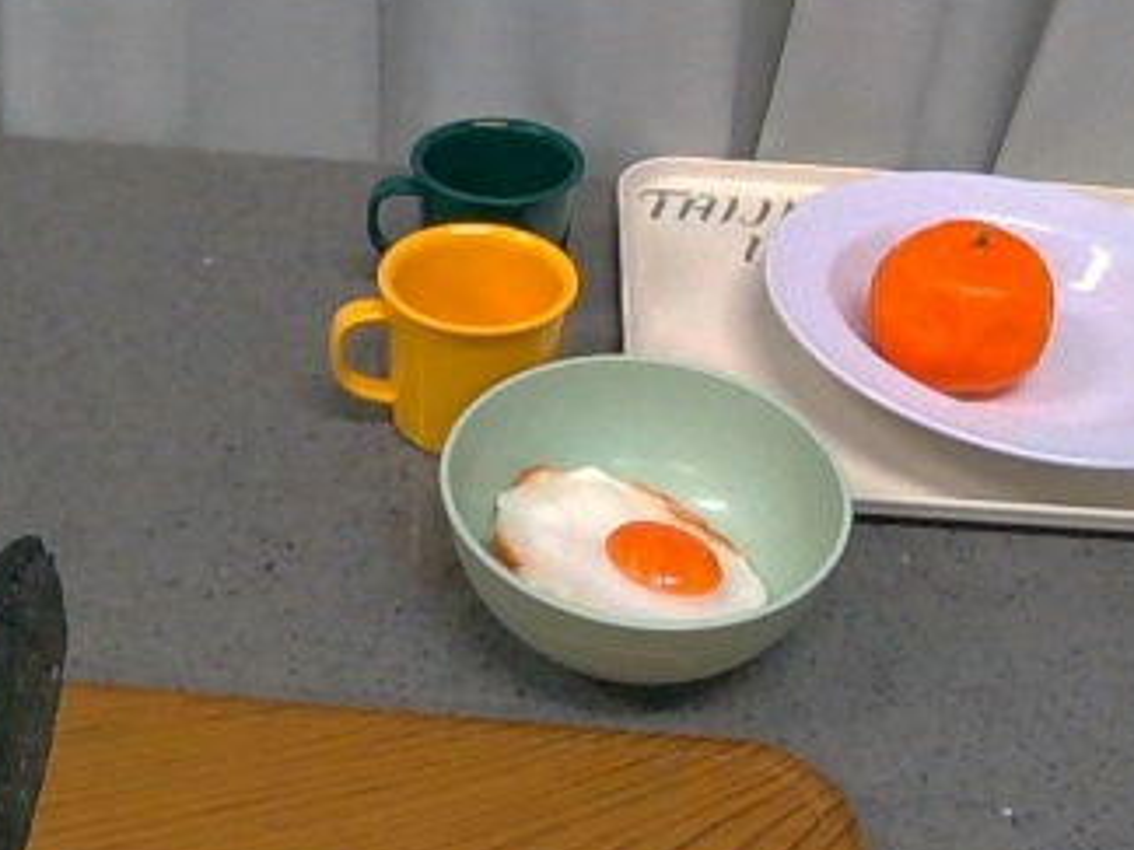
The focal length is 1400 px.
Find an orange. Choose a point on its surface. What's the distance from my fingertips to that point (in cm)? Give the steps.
Where the fingertips would meet: at (647, 589), depth ≈ 10.2 cm
Orange: at (964, 288), depth ≈ 56.4 cm
Forward = object depth - fingertip depth = 56.4 - 10.2 = 46.2 cm
Right of the fingertips ≈ 17.5 cm
Down from the fingertips ≈ -3.7 cm
Straight-line distance = √(forward² + right² + down²) = √(46.2² + 17.5² + (-3.7)²) = 49.5 cm
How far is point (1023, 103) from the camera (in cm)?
70.5
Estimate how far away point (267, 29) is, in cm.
71.6
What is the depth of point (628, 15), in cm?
69.7
